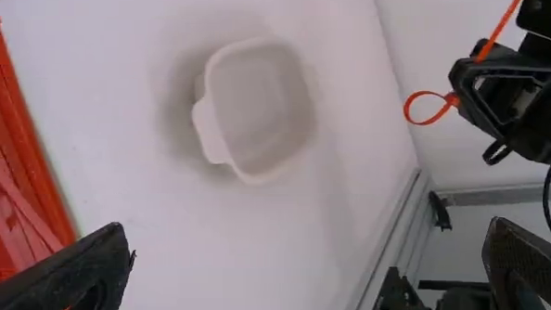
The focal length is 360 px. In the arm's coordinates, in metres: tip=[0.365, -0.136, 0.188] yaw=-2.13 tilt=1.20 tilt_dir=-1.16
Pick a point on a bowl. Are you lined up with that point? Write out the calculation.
Bowl: pixel (249, 109)
Spot straight below the gripper: left of the picture
Gap right in the picture ~ 0.203 m
Gap up in the picture ~ 0.168 m
Picture right, in the arm's axes = (cos(yaw), sin(yaw)) = (cos(-2.13), sin(-2.13)) = (-0.531, -0.848)
Picture up, in the arm's axes = (-sin(yaw), cos(yaw)) = (0.848, -0.531)
Move = gap right * picture right + gap up * picture up = 0.203 * (-0.531, -0.848) + 0.168 * (0.848, -0.531) = (0.035, -0.261) m
New position = tip + move = (0.365, -0.136) + (0.035, -0.261) = (0.400, -0.397) m
Distance to move = sqrt(0.035**2 + (-0.261)**2) = 0.263 m
Lined up (within 0.02 m)? 0.263 >= 0.02, so no
